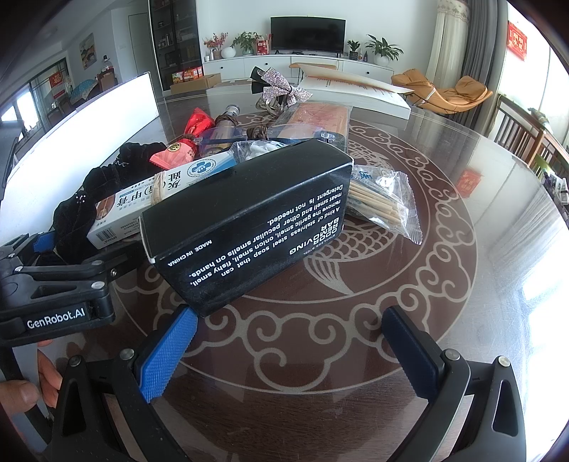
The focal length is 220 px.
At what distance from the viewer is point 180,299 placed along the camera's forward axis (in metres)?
0.119

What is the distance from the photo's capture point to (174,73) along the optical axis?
1.978 metres

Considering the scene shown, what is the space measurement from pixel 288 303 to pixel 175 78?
3338 mm

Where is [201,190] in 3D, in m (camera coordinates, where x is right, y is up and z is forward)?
(-0.037, 0.023, 0.087)

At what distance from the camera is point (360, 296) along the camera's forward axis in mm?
121

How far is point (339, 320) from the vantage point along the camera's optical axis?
11.3cm

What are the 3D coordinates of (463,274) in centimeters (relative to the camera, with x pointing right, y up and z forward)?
(13.4, -2.3, 12.6)

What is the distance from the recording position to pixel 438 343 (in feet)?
0.327

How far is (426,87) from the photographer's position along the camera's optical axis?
1113 millimetres

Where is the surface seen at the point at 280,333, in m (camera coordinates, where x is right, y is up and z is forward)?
(-0.004, -0.047, 0.109)

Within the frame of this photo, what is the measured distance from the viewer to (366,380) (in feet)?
0.303

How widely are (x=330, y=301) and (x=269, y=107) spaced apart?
264 millimetres

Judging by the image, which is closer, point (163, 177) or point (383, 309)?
point (383, 309)

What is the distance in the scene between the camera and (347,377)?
0.094m

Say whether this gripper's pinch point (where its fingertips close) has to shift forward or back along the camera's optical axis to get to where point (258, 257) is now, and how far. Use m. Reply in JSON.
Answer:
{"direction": "back", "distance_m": 0.025}

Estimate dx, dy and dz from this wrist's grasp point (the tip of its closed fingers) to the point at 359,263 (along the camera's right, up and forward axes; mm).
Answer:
(44, 24, 5)

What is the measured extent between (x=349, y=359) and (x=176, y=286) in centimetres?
9.1

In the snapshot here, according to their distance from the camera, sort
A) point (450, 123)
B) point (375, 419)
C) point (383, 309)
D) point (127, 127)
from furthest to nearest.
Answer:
point (450, 123) > point (127, 127) > point (383, 309) > point (375, 419)

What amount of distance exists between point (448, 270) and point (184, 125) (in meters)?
0.370

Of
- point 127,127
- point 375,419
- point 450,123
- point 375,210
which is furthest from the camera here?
point 450,123

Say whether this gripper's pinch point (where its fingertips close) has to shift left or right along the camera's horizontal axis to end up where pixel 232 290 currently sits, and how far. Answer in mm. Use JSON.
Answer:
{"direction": "left", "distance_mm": 30}

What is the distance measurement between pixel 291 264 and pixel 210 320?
0.187ft

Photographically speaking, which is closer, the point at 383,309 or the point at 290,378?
the point at 290,378

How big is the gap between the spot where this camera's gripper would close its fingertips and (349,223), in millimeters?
72

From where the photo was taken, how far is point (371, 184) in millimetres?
141

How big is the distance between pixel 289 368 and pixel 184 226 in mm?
83

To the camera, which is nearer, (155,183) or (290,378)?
(290,378)
